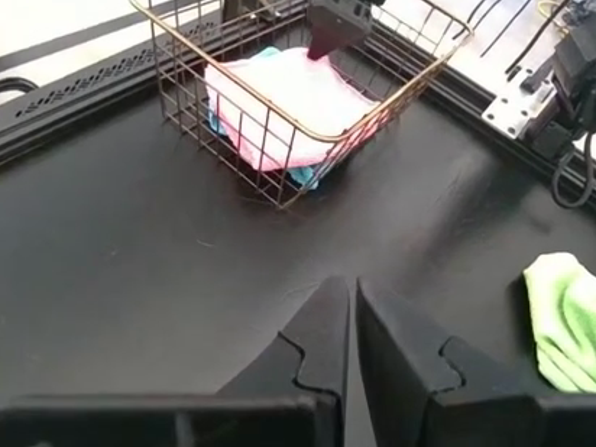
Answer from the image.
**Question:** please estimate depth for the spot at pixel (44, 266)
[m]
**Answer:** 0.359 m

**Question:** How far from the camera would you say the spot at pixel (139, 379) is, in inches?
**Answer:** 12.8 in

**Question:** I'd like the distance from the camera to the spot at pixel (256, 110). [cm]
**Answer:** 43.2 cm

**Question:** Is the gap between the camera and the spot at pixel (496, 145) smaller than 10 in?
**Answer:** no

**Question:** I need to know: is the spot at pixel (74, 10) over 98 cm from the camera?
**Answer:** yes

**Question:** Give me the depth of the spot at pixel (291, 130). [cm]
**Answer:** 41.5 cm

